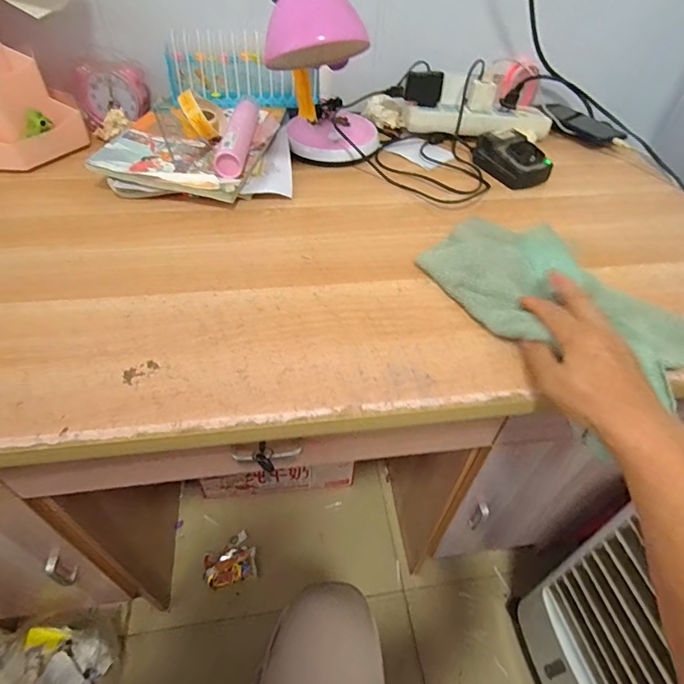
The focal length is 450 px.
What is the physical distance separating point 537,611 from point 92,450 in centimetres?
81.9

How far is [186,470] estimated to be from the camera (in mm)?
467

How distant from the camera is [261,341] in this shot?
41.5cm

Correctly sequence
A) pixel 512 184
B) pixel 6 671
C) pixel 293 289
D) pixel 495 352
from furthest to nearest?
pixel 6 671 → pixel 512 184 → pixel 293 289 → pixel 495 352

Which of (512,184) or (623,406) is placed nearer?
(623,406)

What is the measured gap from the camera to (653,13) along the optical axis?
0.789 m

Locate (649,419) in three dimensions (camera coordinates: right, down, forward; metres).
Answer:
(0.215, 0.053, 0.315)

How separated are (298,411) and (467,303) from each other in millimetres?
202

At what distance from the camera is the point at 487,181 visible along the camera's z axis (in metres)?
0.619

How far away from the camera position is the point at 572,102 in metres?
0.814

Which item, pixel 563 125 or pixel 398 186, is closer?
pixel 398 186

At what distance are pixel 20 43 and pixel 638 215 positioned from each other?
0.872 metres

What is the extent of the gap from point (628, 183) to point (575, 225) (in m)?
0.165

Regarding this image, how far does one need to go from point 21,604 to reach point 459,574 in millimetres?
883

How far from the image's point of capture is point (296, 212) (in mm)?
563

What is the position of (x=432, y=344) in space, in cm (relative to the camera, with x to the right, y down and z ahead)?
(8.5, 0.1, 42.0)

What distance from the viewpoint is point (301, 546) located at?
98.1 cm

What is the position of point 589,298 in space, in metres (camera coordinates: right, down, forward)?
(0.217, -0.039, 0.391)

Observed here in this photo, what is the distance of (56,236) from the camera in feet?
1.658

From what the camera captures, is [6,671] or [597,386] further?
[6,671]

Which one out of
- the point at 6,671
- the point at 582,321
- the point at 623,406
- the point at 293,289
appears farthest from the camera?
the point at 6,671

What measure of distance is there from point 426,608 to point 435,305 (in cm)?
73.7

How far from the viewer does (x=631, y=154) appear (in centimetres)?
69.1
